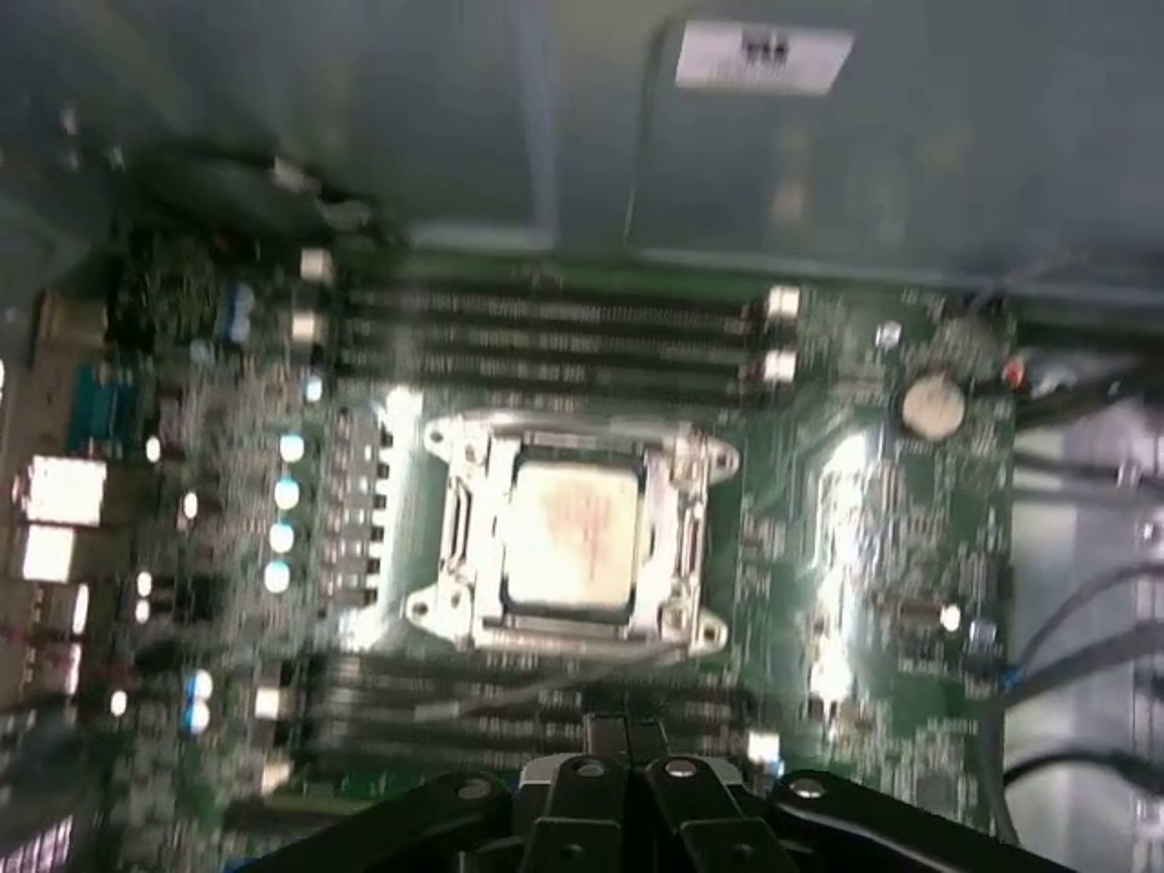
Do you think the round coin battery is too wide for the gripper fingers if they open to 1 centimeter? Answer yes or no.
Yes

Horizontal direction for moving the cpu to the green motherboard near (873, 548)? (left/right)
Right

Locate the cpu first; is the round coin battery on its left or right side in the image?
Right

Given the green motherboard near (873, 548), is the round coin battery down or up from it in the picture?
Up

